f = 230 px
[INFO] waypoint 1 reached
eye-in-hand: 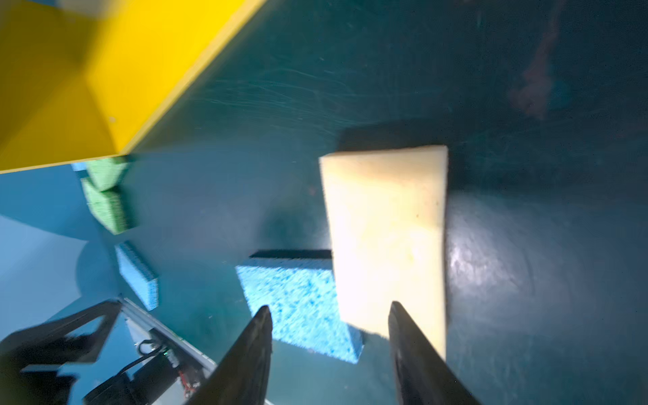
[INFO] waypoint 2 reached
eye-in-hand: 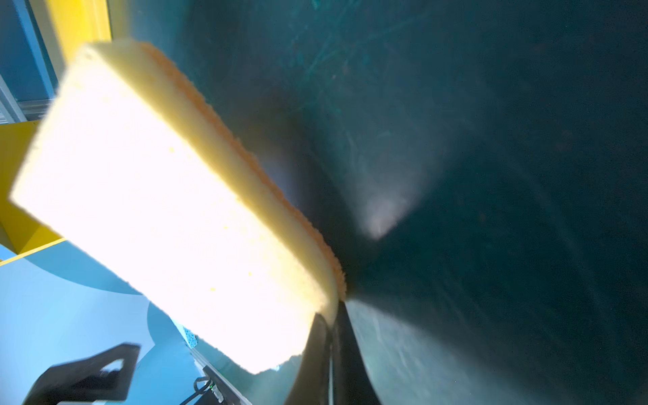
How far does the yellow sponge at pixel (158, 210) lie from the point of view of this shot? 7.1 cm
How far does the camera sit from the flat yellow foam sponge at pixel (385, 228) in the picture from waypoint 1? 12.7 cm
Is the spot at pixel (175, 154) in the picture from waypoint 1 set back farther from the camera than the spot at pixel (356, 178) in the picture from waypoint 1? yep
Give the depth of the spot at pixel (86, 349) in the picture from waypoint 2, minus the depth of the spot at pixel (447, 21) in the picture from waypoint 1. 48.2 cm
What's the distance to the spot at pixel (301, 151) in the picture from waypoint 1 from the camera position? 17.3 cm
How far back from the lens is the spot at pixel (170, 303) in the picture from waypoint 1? 41.9 cm
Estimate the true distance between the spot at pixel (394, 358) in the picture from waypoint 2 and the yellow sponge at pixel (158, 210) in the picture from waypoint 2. 10.7 cm
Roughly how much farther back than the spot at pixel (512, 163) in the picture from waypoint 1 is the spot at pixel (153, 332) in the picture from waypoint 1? 38.6 cm
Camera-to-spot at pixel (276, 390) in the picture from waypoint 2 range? 23.2 cm
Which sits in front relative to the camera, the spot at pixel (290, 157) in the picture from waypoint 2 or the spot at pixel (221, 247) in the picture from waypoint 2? the spot at pixel (221, 247) in the picture from waypoint 2
